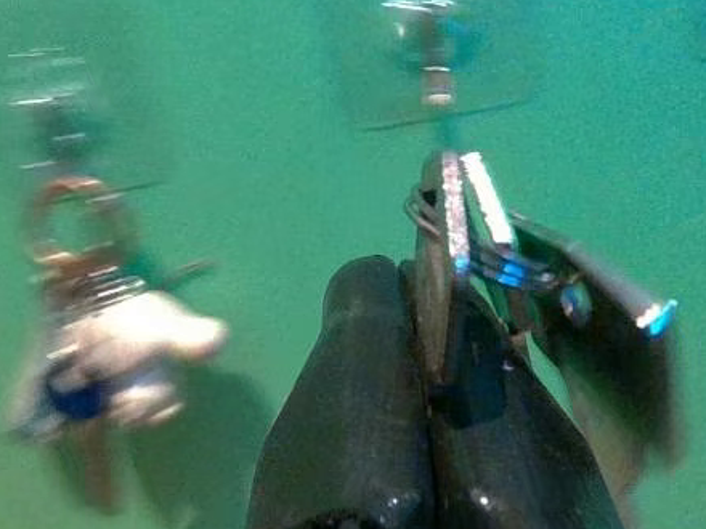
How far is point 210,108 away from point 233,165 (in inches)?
0.59

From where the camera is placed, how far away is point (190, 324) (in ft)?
0.527

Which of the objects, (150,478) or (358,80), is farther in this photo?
(150,478)

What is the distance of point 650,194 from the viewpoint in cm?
16.1

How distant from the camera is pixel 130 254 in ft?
0.549

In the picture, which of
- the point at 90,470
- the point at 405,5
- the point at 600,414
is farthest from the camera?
the point at 90,470

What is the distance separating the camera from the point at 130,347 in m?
0.157

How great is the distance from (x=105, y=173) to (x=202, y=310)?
44 mm

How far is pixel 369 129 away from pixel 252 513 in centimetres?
10.8

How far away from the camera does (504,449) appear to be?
0.206ft

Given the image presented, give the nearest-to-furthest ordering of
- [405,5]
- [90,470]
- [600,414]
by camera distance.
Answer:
1. [600,414]
2. [405,5]
3. [90,470]

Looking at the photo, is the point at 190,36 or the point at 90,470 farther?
the point at 90,470

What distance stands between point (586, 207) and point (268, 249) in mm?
81

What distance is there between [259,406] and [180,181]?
2.77 inches

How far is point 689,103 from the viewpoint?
151mm

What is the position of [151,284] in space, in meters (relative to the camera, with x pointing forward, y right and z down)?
(0.172, -0.053, 0.005)

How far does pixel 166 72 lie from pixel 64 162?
0.034 meters

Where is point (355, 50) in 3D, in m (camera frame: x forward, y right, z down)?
(0.146, 0.001, -0.049)

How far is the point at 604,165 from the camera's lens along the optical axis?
0.158 metres

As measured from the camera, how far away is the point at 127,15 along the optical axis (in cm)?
14.2

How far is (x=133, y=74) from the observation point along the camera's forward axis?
0.148 meters

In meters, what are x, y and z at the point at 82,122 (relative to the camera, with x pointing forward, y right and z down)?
(0.153, -0.064, -0.034)

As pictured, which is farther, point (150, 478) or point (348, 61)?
point (150, 478)
